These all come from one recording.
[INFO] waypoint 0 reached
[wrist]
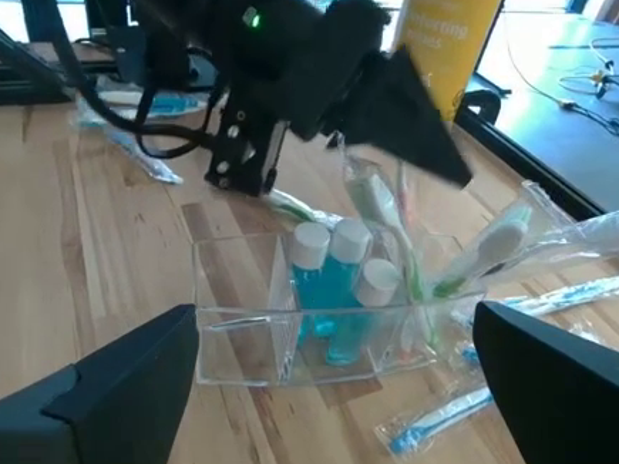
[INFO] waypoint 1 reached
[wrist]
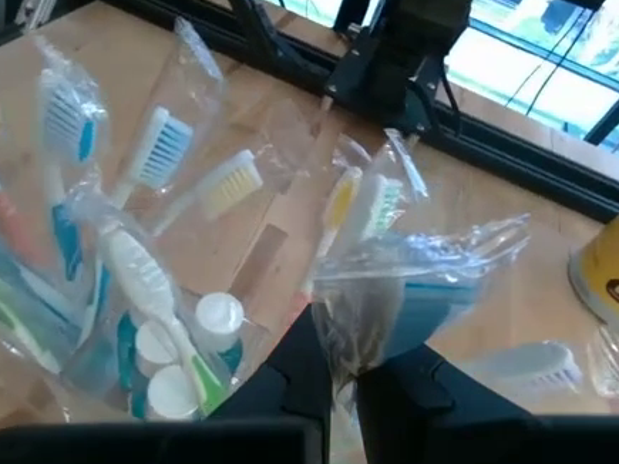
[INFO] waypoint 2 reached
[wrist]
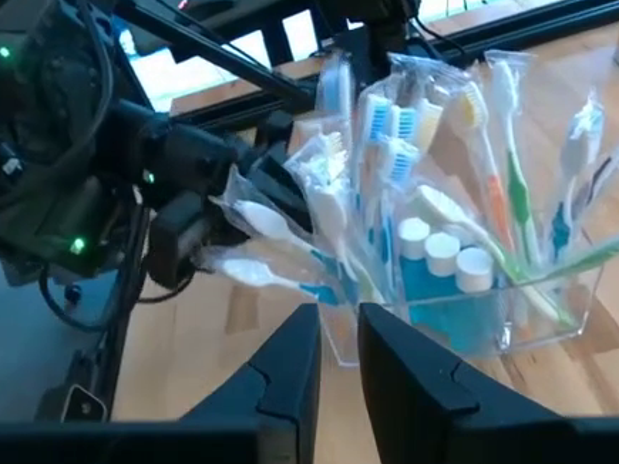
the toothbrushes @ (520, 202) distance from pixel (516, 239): 2.4 centimeters.
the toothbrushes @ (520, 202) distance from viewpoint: 29.2 centimeters.
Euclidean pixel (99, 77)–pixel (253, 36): 73.3 centimeters.
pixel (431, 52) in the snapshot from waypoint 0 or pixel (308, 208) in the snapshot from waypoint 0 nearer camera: Pixel (308, 208) in the snapshot from waypoint 0.
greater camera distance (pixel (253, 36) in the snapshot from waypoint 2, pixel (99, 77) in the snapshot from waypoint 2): Pixel (253, 36) in the snapshot from waypoint 2.
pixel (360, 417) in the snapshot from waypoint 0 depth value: 29.4 centimeters.
